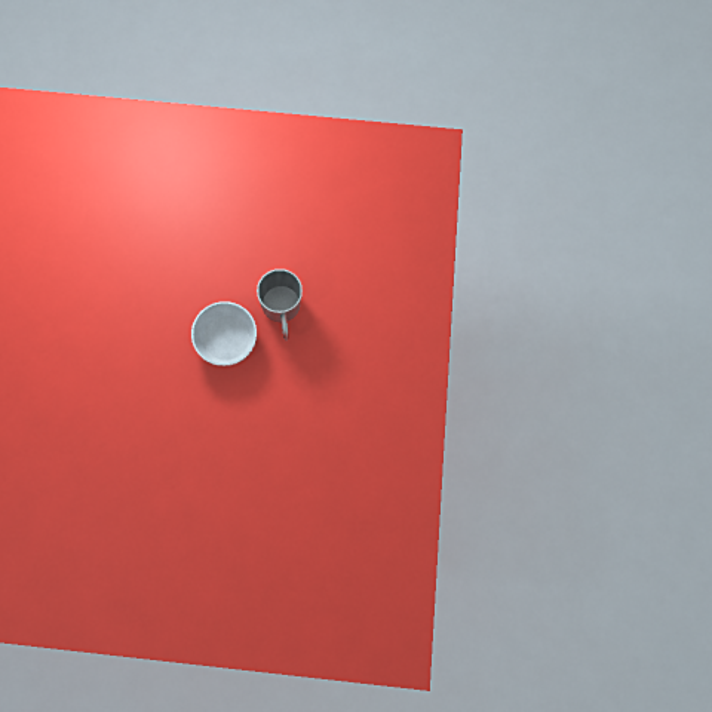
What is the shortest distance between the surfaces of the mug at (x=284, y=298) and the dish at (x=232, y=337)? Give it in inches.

0.9

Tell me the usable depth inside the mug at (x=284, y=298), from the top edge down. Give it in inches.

3.3

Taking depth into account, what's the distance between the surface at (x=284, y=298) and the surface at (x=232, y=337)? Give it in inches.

4.8

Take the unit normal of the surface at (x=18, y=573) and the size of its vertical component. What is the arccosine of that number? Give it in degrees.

0

